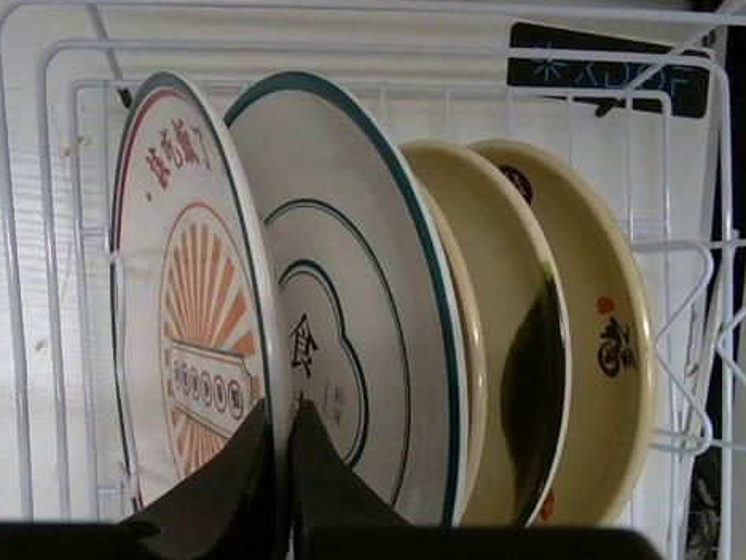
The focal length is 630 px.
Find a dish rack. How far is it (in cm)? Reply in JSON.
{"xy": [464, 104], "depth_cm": 30.3}
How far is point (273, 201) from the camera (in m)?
0.207
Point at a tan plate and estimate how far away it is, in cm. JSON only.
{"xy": [609, 315], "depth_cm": 18.0}
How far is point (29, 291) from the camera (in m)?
0.282
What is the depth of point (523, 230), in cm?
16.9
